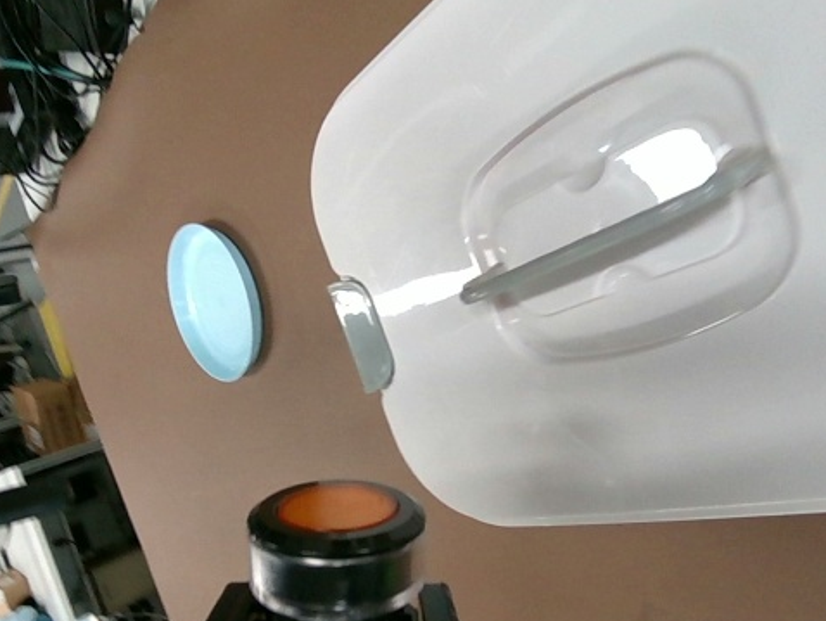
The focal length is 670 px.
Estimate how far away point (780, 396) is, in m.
0.229
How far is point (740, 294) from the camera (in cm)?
22.9
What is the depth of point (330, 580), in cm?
11.9
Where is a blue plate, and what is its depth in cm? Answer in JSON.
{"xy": [213, 291], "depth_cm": 77.5}
